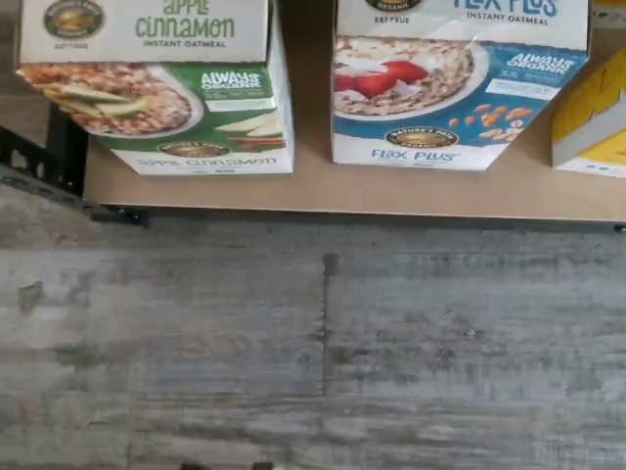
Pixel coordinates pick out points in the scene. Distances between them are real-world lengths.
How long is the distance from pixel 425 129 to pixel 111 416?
39.0cm

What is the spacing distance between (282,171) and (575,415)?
34.4 cm

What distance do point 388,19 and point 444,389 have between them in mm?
362

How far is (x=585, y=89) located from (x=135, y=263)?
41.4 cm

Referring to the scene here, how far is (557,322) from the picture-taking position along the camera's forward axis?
1.797 ft

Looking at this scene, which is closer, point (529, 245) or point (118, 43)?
point (118, 43)

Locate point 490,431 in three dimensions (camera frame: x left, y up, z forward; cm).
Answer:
(-15.4, -16.9, 54.0)

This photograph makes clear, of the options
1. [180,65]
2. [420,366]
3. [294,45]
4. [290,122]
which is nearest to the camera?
[180,65]

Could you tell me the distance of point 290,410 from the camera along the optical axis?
547 mm

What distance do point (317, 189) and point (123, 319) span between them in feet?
0.75

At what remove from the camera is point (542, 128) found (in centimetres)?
48.9

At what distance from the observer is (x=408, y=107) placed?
0.36 metres

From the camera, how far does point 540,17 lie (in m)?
0.29

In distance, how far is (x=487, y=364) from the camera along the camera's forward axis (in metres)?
0.55

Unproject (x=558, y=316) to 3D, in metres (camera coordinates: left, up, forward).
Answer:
(-0.219, -0.066, 0.548)

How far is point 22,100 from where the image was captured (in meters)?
0.58

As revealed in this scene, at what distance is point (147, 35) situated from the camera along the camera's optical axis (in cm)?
28.9

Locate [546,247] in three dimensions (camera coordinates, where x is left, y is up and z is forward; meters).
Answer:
(-0.211, -0.001, 0.555)

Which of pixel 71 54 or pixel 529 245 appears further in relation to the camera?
pixel 529 245

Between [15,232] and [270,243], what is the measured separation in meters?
0.25

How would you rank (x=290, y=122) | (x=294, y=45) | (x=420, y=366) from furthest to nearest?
(x=420, y=366) → (x=294, y=45) → (x=290, y=122)

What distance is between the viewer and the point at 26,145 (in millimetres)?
417
